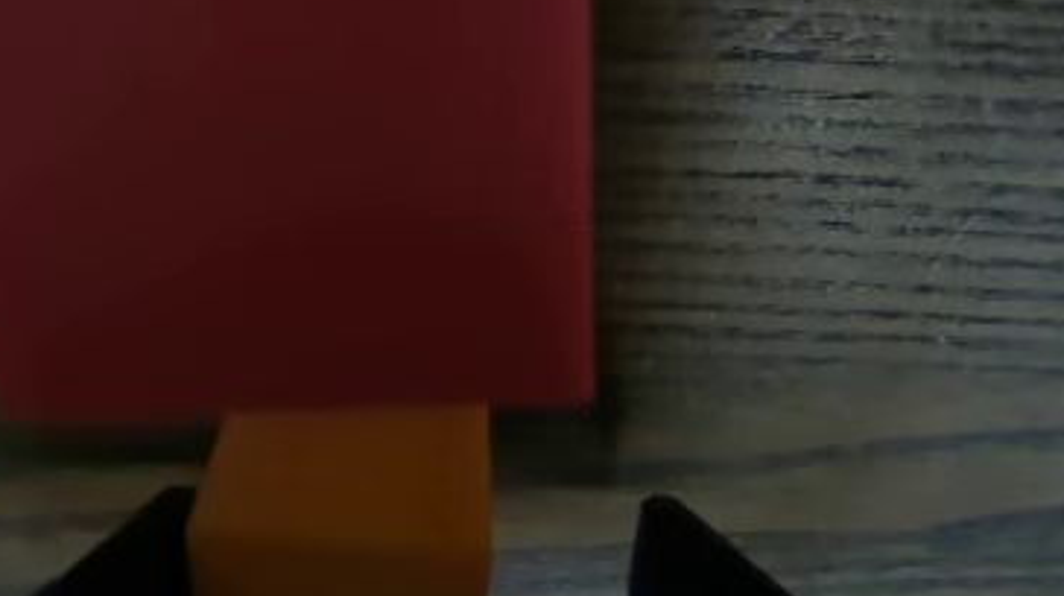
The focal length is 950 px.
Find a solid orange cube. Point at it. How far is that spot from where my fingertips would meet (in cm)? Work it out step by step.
Where the fingertips would meet: at (411, 551), depth ≈ 9.6 cm
Solid orange cube: at (343, 524), depth ≈ 8.2 cm
Forward = object depth - fingertip depth = 8.2 - 9.6 = -1.4 cm
Right of the fingertips ≈ -0.6 cm
Down from the fingertips ≈ -0.8 cm
Straight-line distance = √(forward² + right² + down²) = √((-1.4)² + (-0.6)² + (-0.8)²) = 1.7 cm
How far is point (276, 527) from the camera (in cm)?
8.2
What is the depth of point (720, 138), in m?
0.090
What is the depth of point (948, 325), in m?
0.097
